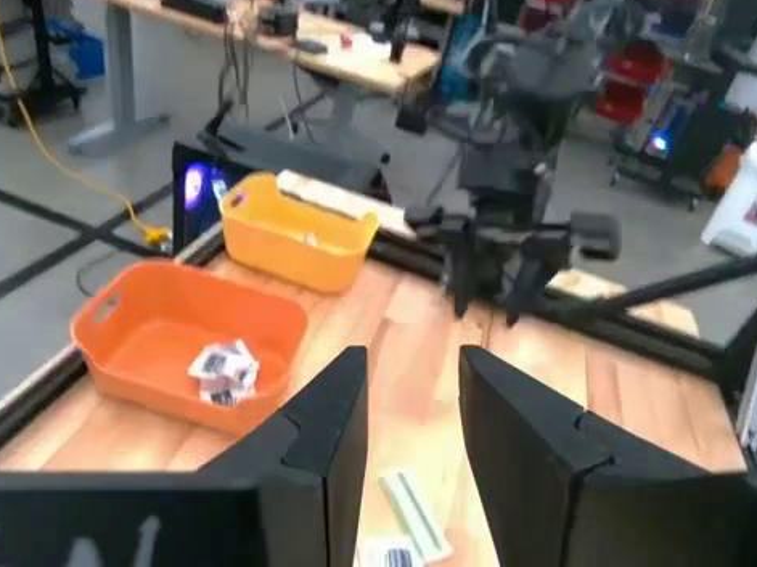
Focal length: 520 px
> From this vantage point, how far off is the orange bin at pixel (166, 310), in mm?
~585mm
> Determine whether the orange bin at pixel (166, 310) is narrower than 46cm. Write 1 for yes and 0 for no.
1
